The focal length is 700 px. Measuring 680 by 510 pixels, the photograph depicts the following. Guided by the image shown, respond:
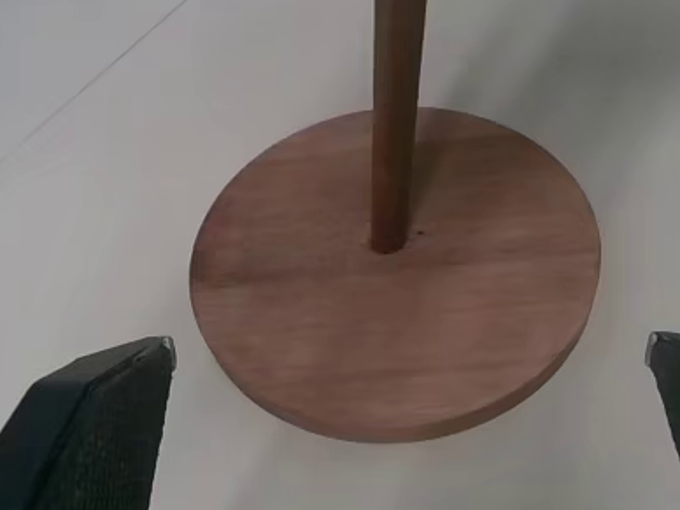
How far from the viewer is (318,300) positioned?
22.1 cm

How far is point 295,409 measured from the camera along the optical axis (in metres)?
0.198

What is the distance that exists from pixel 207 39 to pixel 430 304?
20.0cm

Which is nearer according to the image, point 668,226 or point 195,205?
point 668,226

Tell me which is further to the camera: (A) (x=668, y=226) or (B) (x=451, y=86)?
(B) (x=451, y=86)

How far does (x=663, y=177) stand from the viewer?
244 mm

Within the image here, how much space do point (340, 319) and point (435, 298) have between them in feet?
0.099

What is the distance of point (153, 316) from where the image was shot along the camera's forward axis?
0.236m

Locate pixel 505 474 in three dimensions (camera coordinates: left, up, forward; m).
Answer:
(-0.045, -0.060, 0.183)

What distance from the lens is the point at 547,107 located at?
0.275 meters

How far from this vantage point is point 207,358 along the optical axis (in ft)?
0.729

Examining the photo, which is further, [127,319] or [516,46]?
[516,46]

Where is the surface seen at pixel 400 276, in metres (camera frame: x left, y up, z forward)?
(-0.019, -0.007, 0.223)

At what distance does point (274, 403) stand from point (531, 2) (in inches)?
8.86

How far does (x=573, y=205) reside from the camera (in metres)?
0.230

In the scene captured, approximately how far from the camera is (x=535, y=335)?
201mm

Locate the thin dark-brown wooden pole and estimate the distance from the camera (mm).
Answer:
[395,83], 177 mm

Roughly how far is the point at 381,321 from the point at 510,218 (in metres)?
0.058
